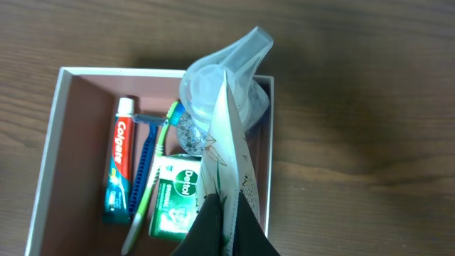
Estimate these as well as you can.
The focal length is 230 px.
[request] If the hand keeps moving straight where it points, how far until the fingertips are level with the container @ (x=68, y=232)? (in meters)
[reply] 0.090 meters
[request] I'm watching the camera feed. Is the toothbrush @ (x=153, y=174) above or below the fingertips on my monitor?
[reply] Above
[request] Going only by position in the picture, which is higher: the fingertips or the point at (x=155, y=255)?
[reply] The fingertips
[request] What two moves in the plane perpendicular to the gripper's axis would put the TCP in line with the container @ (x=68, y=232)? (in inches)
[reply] 6.1 inches left, then 4.6 inches down
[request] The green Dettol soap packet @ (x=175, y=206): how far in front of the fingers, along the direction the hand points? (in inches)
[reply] 4.4 inches
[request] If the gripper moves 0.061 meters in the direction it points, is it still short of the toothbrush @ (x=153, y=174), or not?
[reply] Yep
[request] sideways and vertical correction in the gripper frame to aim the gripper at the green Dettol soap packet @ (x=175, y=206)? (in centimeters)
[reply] 5.2 centimeters left, then 10.4 centimeters down
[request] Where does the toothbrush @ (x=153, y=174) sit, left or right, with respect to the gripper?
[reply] Left
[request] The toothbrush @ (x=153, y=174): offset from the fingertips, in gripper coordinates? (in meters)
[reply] 0.084 meters left, then 0.091 meters down, then 0.149 meters forward
